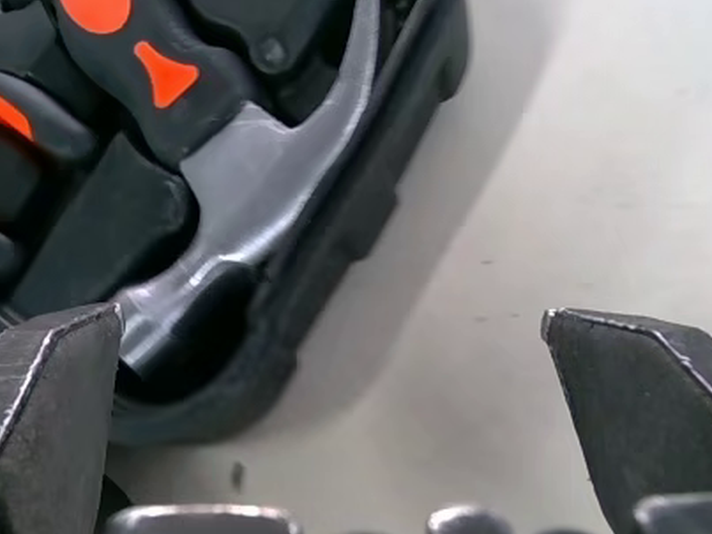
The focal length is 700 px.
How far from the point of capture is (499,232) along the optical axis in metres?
0.139

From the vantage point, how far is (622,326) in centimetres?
8.6

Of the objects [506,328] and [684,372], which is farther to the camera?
[506,328]

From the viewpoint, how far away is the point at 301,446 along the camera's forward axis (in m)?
0.133

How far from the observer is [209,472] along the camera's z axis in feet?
0.448

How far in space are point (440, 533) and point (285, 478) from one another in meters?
0.083

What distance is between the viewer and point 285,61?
0.152 m

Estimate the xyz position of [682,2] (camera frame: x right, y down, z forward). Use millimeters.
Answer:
(63, -51, 146)

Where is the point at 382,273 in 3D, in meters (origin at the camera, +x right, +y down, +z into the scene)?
(0.005, 0.001, 0.142)

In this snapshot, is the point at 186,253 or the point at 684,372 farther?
the point at 186,253

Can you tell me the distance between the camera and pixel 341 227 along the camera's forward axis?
0.457 ft

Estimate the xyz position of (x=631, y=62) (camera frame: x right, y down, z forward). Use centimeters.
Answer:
(5.3, -3.9, 14.4)

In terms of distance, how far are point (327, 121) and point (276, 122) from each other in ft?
0.041

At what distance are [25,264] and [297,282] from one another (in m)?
0.075

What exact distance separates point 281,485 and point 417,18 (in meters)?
0.095

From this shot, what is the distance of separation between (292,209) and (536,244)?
0.047 m

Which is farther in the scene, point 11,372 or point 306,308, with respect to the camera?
point 306,308

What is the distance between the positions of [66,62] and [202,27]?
40mm

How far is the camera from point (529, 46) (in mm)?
150

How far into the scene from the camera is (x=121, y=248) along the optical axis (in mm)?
155

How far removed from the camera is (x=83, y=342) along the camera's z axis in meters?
0.083
